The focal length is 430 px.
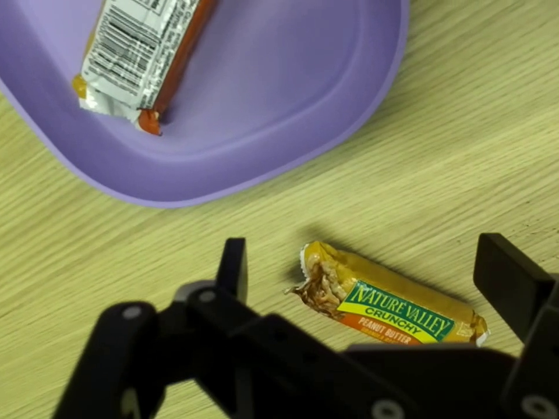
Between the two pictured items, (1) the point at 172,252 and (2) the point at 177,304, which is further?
(1) the point at 172,252

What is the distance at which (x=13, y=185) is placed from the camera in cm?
26.3

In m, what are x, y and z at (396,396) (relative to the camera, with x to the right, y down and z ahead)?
(0.020, 0.033, 0.074)

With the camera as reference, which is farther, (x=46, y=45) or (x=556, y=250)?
(x=556, y=250)

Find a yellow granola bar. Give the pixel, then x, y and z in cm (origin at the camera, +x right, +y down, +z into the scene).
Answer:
(400,293), at (7.3, 5.1, 25.7)

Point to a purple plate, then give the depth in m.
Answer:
[278, 166], 0.222 m

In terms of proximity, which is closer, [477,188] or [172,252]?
[477,188]

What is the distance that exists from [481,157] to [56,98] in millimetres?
227

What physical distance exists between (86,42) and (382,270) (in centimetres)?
20.7

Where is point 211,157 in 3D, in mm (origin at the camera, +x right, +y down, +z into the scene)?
(-39, -29, 242)

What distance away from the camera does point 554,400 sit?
73mm

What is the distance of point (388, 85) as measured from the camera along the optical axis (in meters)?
0.19

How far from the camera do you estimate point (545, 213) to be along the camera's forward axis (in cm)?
24.3

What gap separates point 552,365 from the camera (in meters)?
0.08

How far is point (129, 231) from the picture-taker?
0.893 feet

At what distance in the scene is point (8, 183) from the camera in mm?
262

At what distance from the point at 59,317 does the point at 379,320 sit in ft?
0.74

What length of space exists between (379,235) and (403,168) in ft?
0.15

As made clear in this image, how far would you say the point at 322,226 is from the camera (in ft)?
0.85
